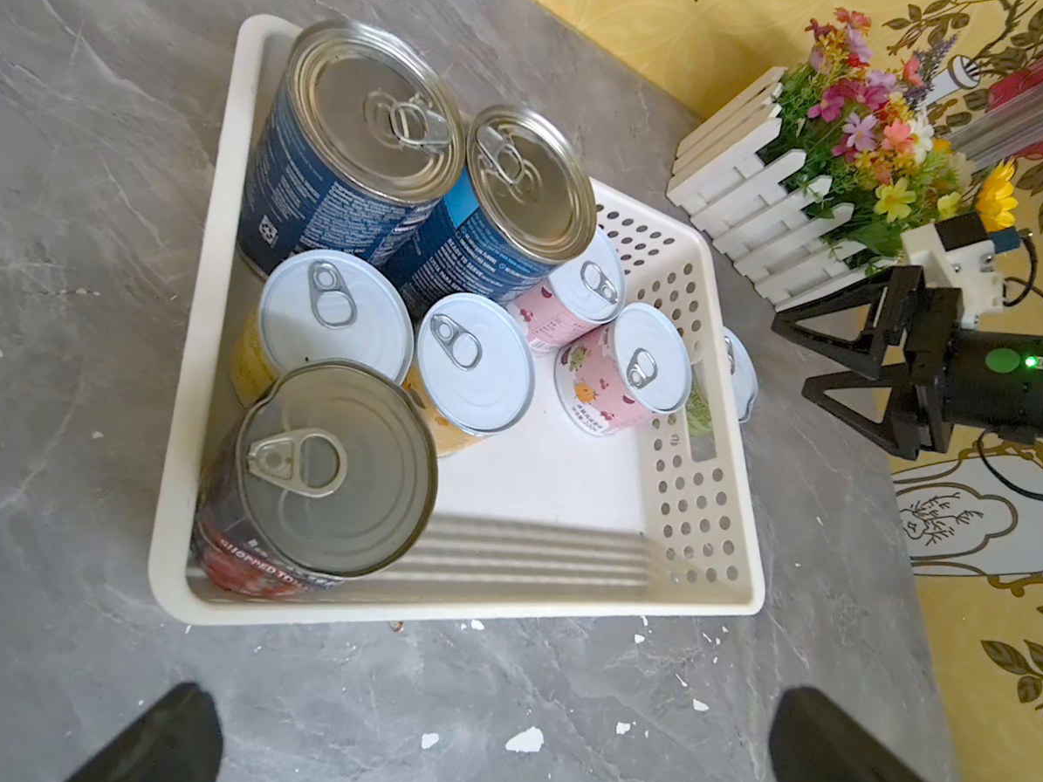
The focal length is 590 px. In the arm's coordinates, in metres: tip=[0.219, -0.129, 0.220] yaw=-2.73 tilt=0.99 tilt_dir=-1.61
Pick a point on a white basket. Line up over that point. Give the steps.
White basket: pixel (461, 606)
Spot straight below the gripper: (217, 666)
Gap right in the picture: about 0.077 m
Gap up in the picture: about 0.023 m
Picture right, in the arm's axes = (cos(yaw), sin(yaw)) = (cos(-2.73), sin(-2.73)) = (-0.916, -0.400)
Picture up, in the arm's axes = (-sin(yaw), cos(yaw)) = (0.400, -0.916)
Move = gap right * picture right + gap up * picture up = 0.077 * (-0.916, -0.400) + 0.023 * (0.400, -0.916) = (-0.061, -0.052) m
New position = tip + move = (0.219, -0.129) + (-0.061, -0.052) = (0.158, -0.181) m
Distance to move = sqrt((-0.061)^2 + (-0.052)^2) = 0.080 m
Lined up before the move (within 0.02 m)? 0.080 >= 0.02, so no
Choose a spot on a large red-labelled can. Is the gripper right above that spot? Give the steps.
Large red-labelled can: pixel (321, 470)
Spot straight below the gripper: (217, 666)
Gap right in the picture: about 0.004 m
Gap up in the picture: about 0.062 m
Picture right, in the arm's axes = (cos(yaw), sin(yaw)) = (cos(-2.73), sin(-2.73)) = (-0.916, -0.400)
Picture up, in the arm's axes = (-sin(yaw), cos(yaw)) = (0.400, -0.916)
Move = gap right * picture right + gap up * picture up = 0.004 * (-0.916, -0.400) + 0.062 * (0.400, -0.916) = (0.021, -0.058) m
New position = tip + move = (0.219, -0.129) + (0.021, -0.058) = (0.240, -0.187) m
Distance to move = sqrt(0.021^2 + (-0.058)^2) = 0.062 m
Lined up (within 0.02 m)? 0.062 >= 0.02, so no
